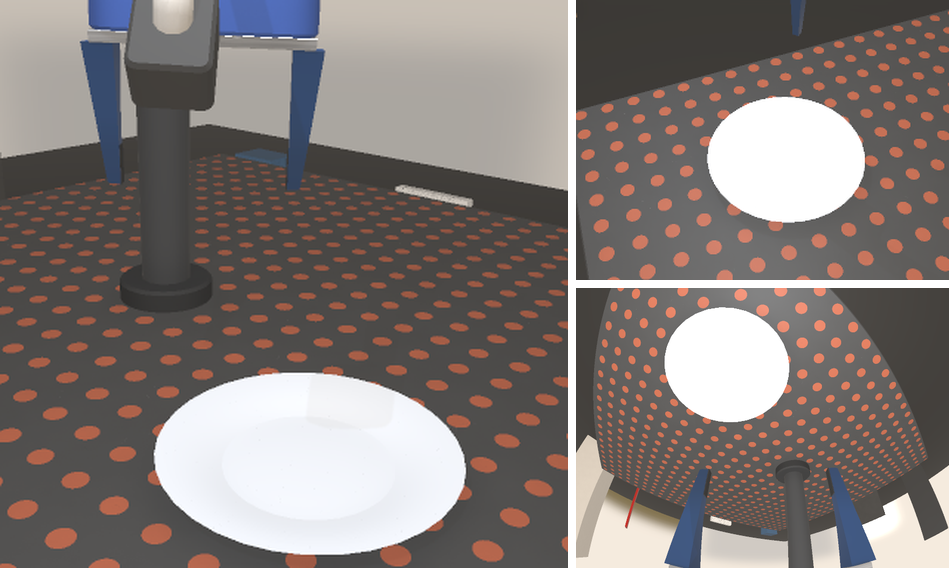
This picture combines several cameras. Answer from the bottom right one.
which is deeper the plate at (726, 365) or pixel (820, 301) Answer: the plate at (726, 365)
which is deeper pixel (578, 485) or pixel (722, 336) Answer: pixel (578, 485)
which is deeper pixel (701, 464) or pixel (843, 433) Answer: pixel (701, 464)
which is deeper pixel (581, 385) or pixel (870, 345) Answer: pixel (581, 385)
